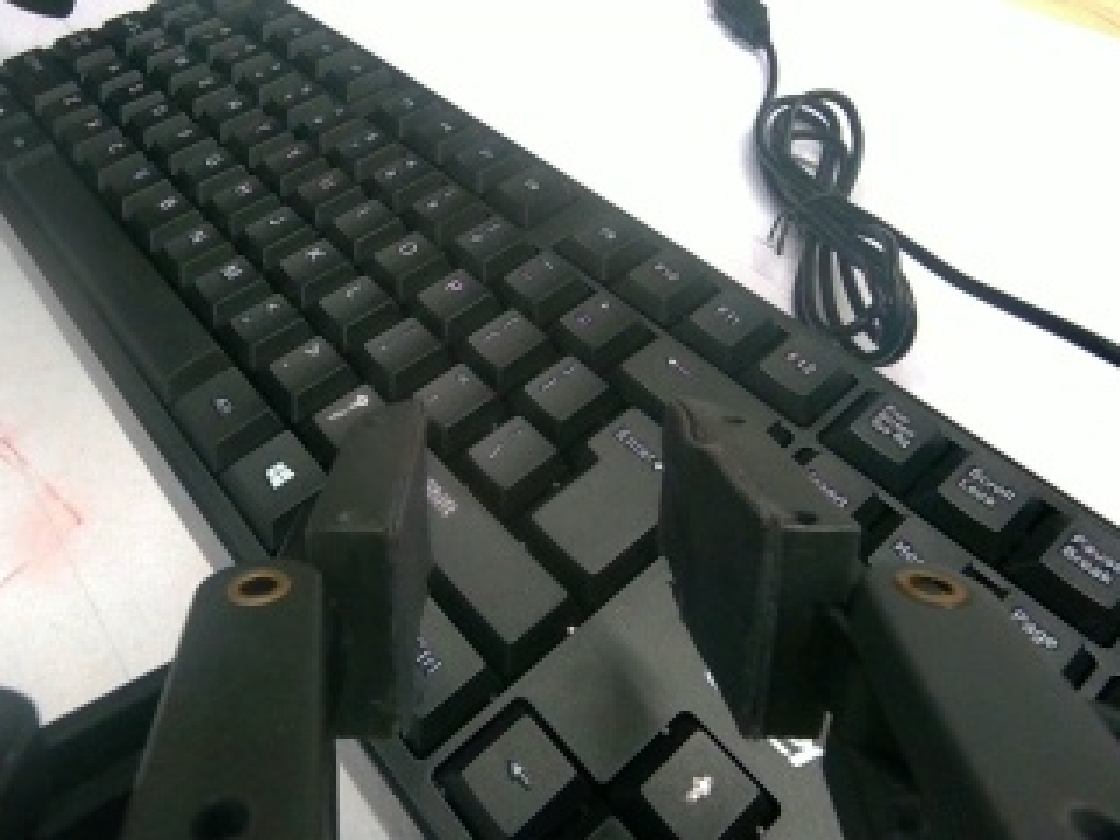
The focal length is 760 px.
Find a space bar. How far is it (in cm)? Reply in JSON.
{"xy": [176, 358], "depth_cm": 17.3}
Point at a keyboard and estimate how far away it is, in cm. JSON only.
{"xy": [316, 253], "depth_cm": 19.1}
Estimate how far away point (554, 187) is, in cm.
20.0
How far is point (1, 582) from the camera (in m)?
0.161
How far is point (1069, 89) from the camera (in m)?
0.269
